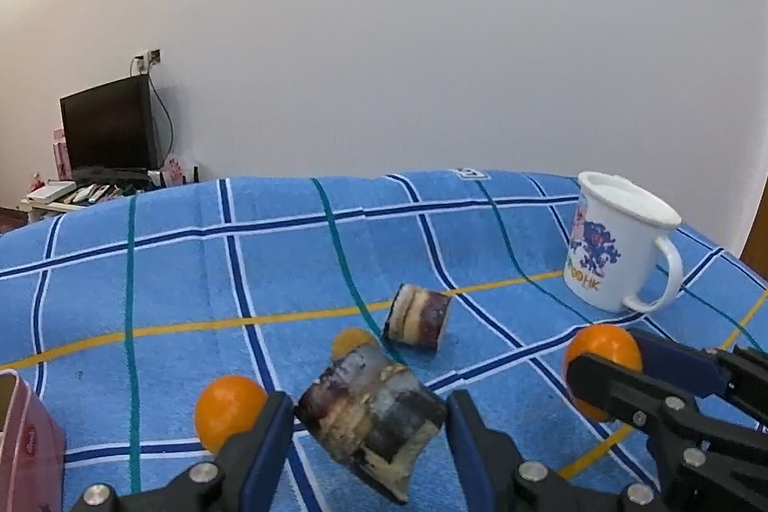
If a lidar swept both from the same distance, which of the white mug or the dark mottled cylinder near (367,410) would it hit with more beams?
the white mug

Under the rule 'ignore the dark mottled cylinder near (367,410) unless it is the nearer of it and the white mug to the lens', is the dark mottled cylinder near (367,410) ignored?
no

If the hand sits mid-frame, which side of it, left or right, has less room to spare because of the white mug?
right

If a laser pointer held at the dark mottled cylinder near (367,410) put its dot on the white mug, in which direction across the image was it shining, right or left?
right

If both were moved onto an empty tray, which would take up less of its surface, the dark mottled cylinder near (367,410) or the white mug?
the dark mottled cylinder

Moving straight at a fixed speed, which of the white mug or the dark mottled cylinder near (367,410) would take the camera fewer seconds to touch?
the dark mottled cylinder

